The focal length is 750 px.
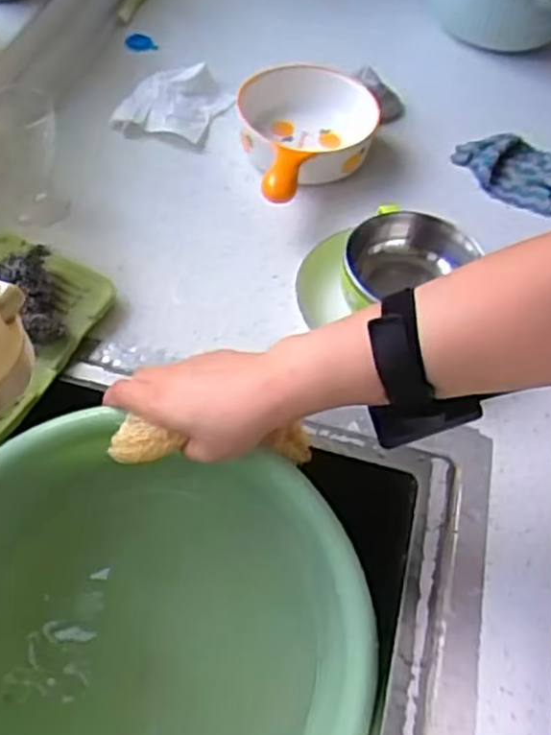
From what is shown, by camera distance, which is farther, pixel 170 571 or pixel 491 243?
pixel 491 243

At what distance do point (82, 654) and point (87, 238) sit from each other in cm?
36.7

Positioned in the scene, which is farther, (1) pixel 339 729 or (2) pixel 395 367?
(1) pixel 339 729

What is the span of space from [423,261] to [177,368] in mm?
276

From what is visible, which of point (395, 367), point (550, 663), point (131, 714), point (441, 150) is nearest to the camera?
point (395, 367)

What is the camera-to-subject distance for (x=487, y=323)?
0.419m

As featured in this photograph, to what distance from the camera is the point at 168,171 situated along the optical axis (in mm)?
772

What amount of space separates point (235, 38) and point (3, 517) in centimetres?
70.0

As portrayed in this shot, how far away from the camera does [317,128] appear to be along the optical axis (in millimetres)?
847

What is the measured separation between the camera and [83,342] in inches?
24.88

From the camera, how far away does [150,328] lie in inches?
25.65

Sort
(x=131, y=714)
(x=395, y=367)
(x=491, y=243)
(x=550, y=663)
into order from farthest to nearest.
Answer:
1. (x=491, y=243)
2. (x=131, y=714)
3. (x=550, y=663)
4. (x=395, y=367)

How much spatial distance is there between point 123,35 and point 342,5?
0.335 meters

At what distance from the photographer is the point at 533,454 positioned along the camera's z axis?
610mm

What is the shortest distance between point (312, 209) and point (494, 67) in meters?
0.396

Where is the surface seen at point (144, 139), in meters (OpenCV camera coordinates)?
(-0.140, -0.243, 0.796)

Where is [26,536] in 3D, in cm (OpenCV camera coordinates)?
(-20.8, 14.1, 63.4)

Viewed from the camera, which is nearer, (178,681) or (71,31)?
(178,681)

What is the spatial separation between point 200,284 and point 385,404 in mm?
277

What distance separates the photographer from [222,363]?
0.508m

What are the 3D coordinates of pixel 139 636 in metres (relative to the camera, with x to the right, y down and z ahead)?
(-0.118, 0.233, 0.662)

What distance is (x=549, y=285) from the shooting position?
0.401 m

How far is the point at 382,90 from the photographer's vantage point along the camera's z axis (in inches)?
33.07
